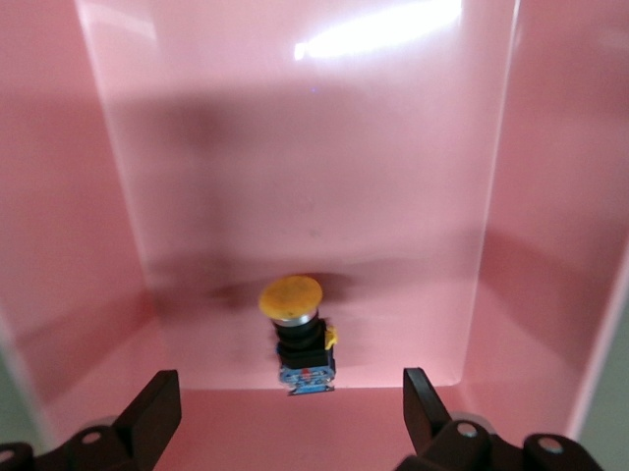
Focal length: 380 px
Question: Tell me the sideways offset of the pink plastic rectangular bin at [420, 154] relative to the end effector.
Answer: Right: 7 cm.

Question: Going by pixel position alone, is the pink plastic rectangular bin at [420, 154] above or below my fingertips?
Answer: Above.

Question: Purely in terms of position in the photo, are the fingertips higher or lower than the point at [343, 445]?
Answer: Higher.

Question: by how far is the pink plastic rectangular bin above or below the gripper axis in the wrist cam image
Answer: Up: 10 cm.

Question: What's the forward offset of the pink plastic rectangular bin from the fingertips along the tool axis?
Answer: 6 cm.

